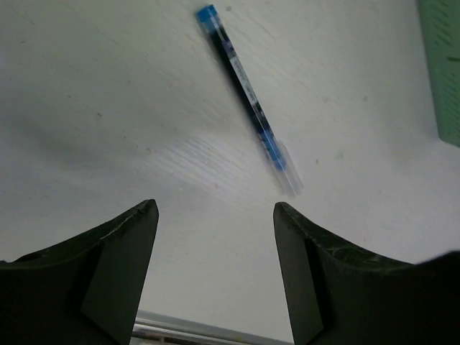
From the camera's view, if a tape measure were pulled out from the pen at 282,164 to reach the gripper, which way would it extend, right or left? left
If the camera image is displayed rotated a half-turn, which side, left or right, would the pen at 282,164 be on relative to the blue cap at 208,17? left
